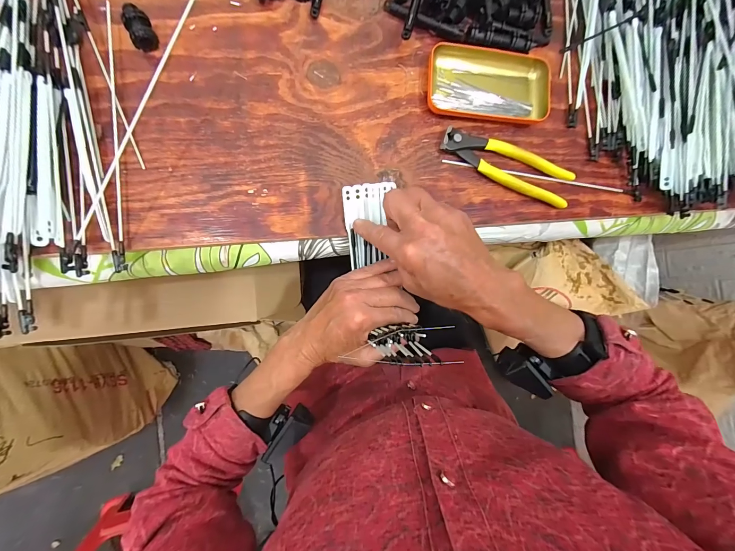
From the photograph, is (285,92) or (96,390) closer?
(285,92)

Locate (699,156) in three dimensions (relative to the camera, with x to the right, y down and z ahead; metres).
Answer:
(0.393, -0.141, 0.372)

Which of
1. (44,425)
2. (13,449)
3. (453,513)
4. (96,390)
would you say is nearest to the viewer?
(453,513)

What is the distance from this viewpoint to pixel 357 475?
8.87 inches

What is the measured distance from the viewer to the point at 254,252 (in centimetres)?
34.8

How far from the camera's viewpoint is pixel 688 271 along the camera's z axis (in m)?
0.788

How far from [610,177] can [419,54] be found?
28.5 centimetres

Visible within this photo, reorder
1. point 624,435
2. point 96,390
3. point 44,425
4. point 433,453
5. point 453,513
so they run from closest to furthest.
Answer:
point 453,513 → point 433,453 → point 624,435 → point 44,425 → point 96,390

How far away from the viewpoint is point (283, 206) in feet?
1.103

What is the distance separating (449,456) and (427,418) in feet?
0.140

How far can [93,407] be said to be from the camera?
725 mm

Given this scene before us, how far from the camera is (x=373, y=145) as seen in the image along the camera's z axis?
1.159 feet

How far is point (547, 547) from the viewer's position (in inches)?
6.78

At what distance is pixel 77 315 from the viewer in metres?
0.405

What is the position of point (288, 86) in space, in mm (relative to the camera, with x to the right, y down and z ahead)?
(-87, -207, 344)

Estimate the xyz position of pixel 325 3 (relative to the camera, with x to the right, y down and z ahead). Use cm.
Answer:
(-4.7, -30.8, 35.5)

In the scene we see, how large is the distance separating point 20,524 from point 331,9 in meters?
1.621

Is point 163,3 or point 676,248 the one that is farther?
point 676,248

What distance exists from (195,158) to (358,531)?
0.354 metres

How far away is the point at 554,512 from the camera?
192 mm

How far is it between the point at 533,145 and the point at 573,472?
349 millimetres

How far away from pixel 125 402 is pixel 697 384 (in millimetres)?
1411

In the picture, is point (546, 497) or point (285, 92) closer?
point (546, 497)
